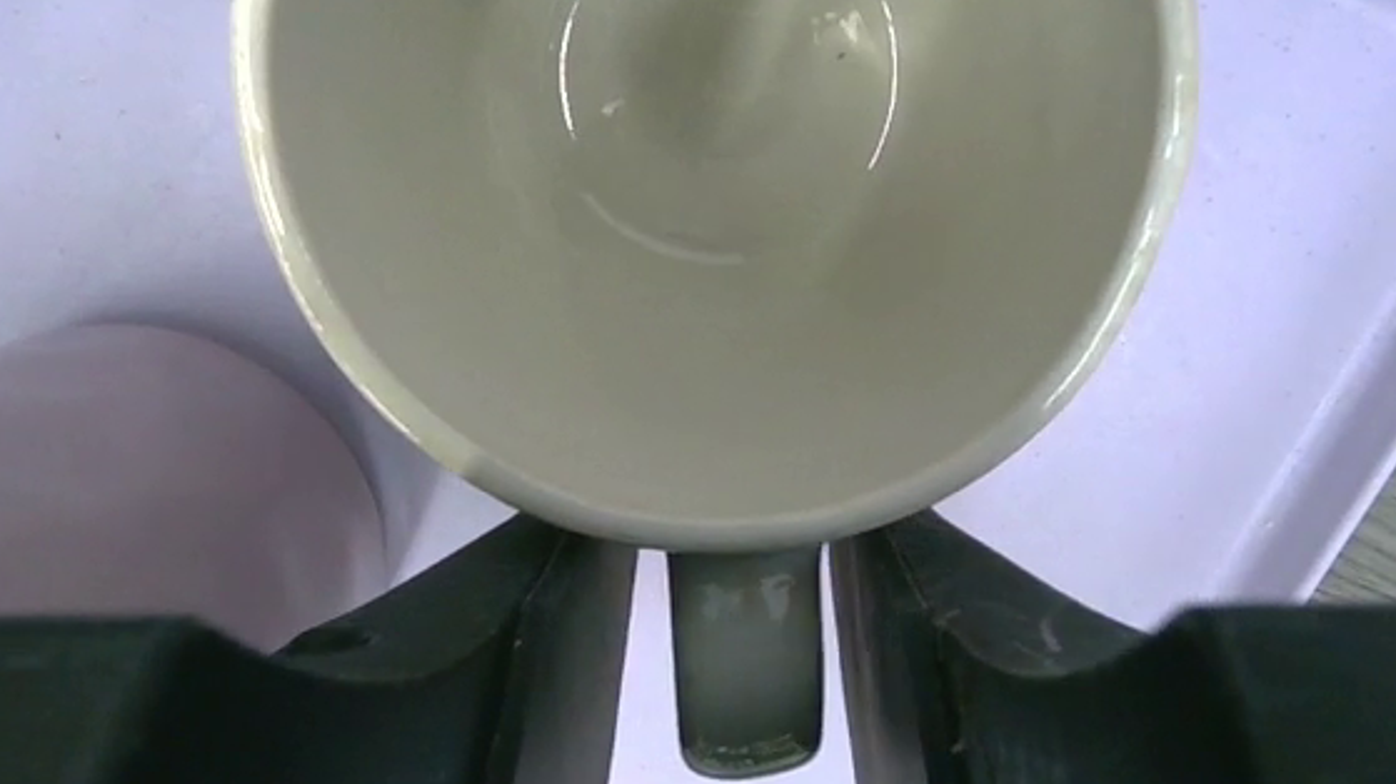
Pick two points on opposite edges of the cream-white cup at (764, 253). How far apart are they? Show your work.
Physical size: about 7.4 cm
Endpoints: (278, 253), (1152, 253)
Size in pixels = 1152 - 278 = 874 px
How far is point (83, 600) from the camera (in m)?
0.116
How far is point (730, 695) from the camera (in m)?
0.104
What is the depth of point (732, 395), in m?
0.104
